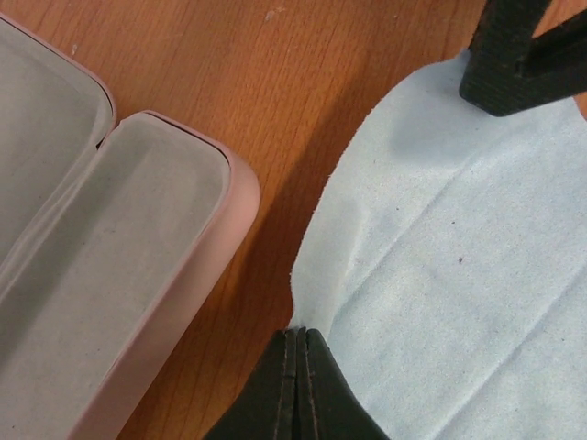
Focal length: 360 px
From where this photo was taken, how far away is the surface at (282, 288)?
About 5.0 inches
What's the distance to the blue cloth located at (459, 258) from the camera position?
About 4.7 inches
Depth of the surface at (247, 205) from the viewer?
About 3.7 inches
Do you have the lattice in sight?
Nope
